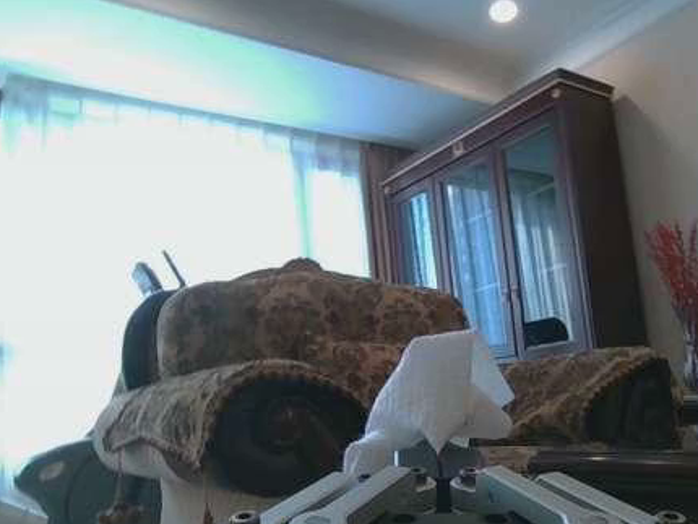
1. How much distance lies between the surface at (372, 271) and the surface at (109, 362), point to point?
Roughly 1.70 m.
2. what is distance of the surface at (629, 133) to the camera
Roughly 3.17 m from the viewpoint.
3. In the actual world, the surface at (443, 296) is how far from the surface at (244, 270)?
Estimated: 1.95 m.
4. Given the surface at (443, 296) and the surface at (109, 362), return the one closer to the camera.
I'd say the surface at (443, 296).
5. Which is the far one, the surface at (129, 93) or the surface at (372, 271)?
The surface at (372, 271) is deeper.
